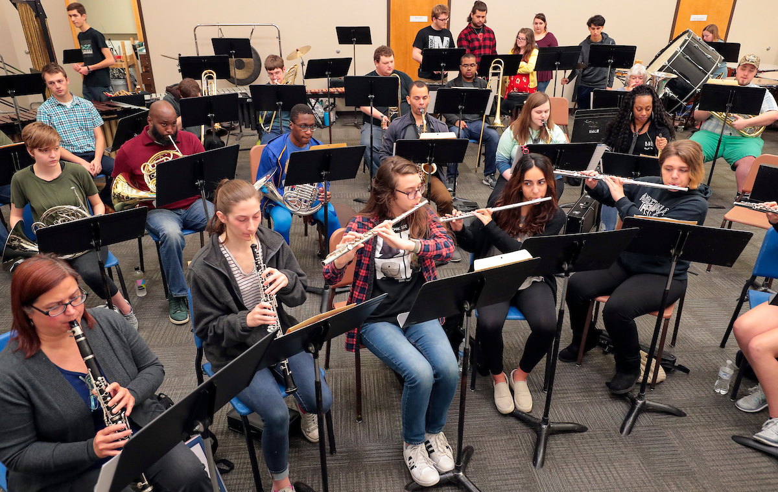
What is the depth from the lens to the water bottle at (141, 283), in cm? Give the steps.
Opposite edges: (137, 266), (142, 296)
Real size parallel to the image plane: about 22.5 cm
Size in the image = sqrt((142 - 137)^2 + (296 - 266)^2) = 30 px
Focal length: about 530 px
Distance from the camera = focal length * real size / size in the image = 530 * 22.5 / 30 = 397.5 cm
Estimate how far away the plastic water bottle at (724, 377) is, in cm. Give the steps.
Opposite edges: (731, 360), (718, 393)
Real size parallel to the image plane: about 19.7 cm
Size in the image = sqrt((731 - 718)^2 + (393 - 360)^2) = 35 px
Distance from the camera = focal length * real size / size in the image = 530 * 19.7 / 35 = 298.3 cm
